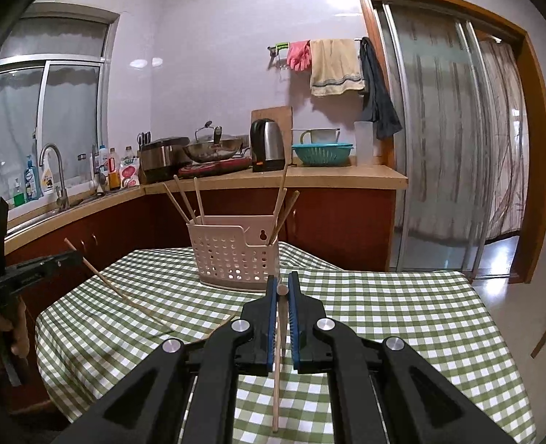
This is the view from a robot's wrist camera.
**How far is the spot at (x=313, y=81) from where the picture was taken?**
1016 mm

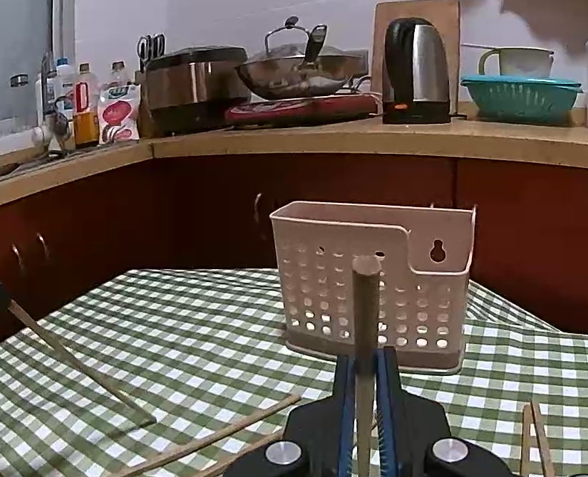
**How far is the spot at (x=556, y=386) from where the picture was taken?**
329 mm

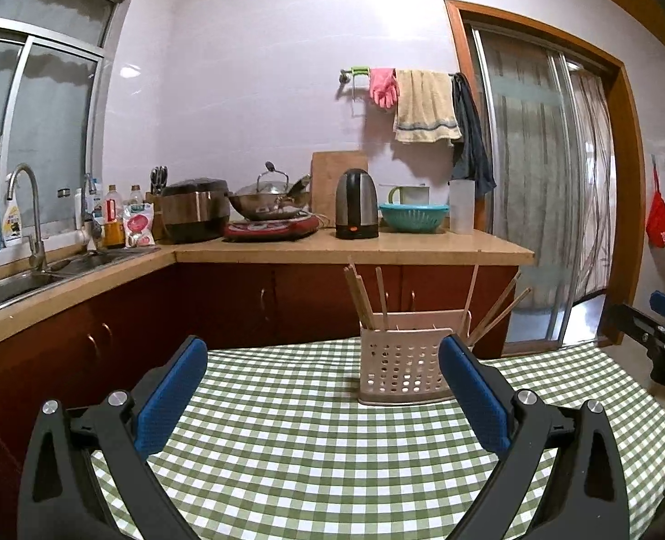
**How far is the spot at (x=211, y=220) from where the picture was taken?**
973 mm

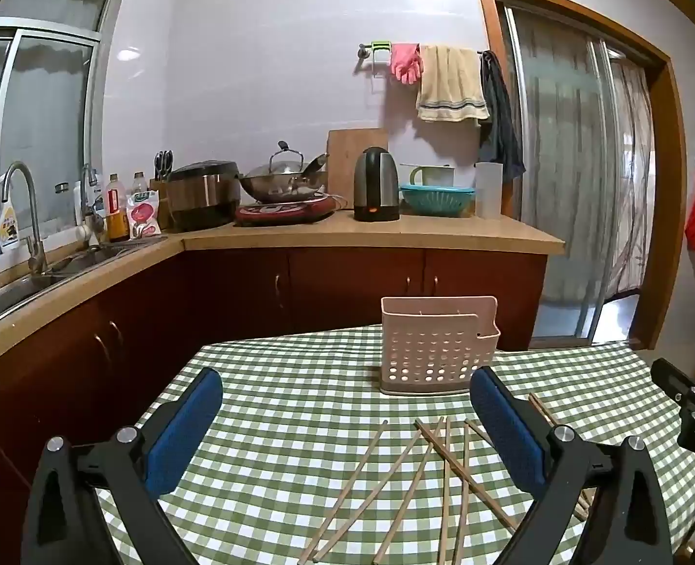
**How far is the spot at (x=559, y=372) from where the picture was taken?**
447 mm

